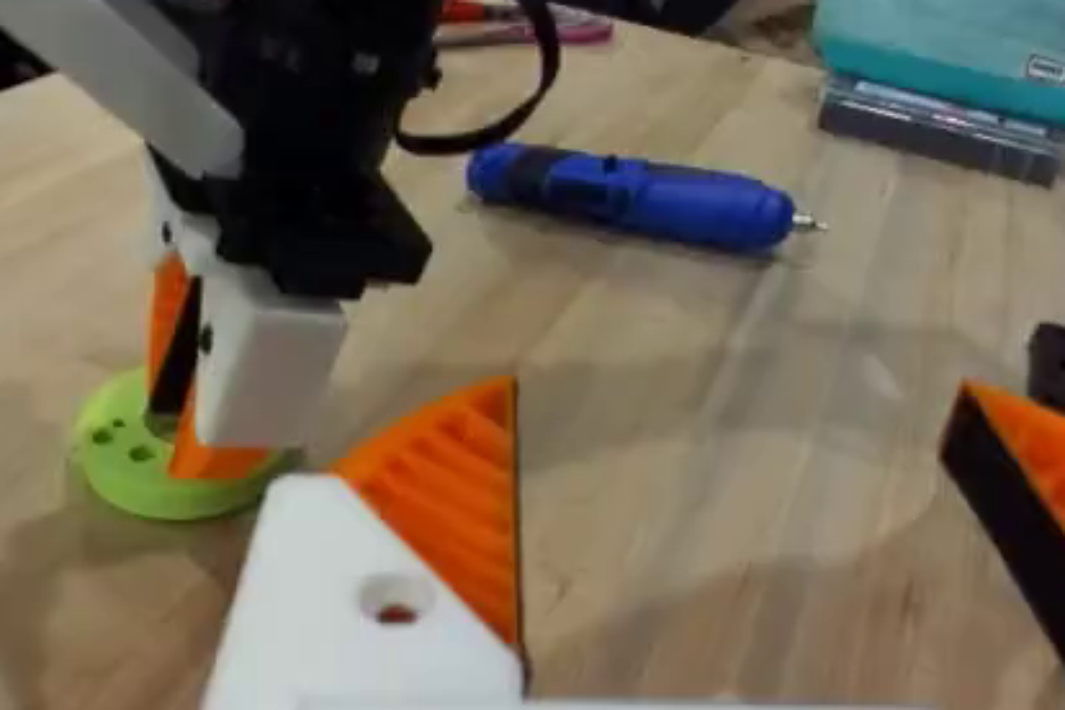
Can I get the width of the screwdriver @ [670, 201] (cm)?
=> Approximately 4.2 cm
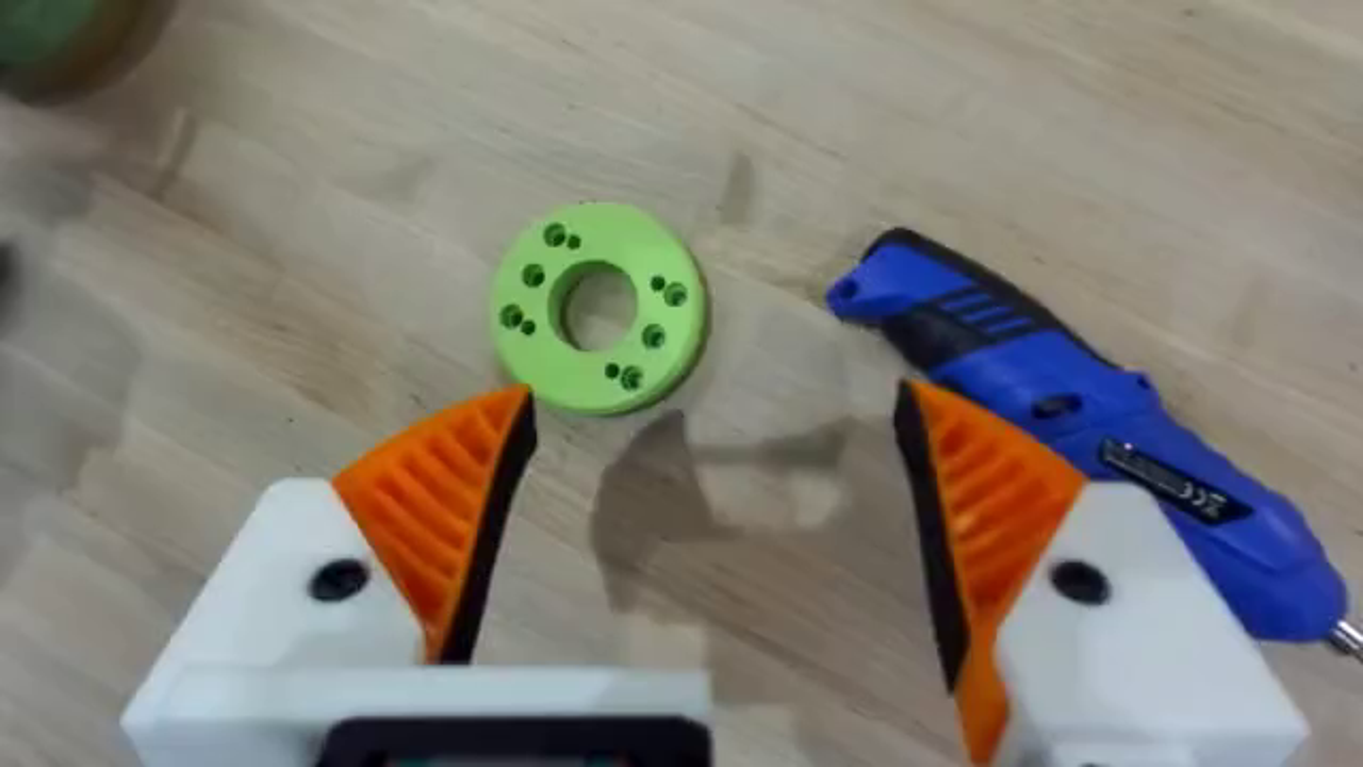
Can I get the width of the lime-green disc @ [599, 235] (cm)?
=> Approximately 8.9 cm
